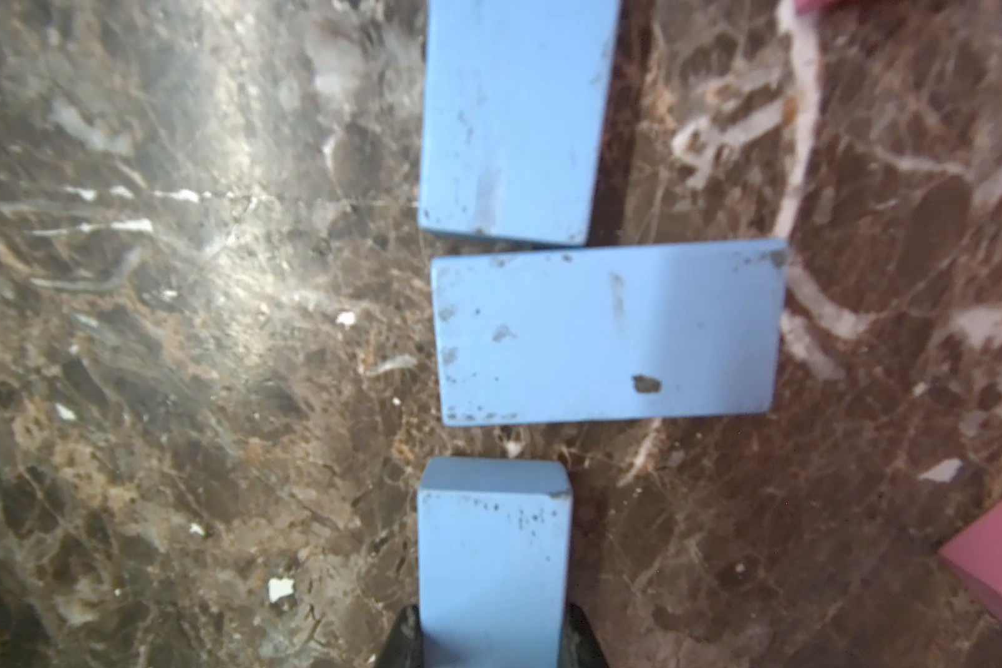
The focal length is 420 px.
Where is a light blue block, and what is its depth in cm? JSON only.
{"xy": [520, 58], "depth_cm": 6.4}
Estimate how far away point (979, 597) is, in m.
0.095
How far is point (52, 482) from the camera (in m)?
0.098
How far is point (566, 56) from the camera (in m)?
0.064
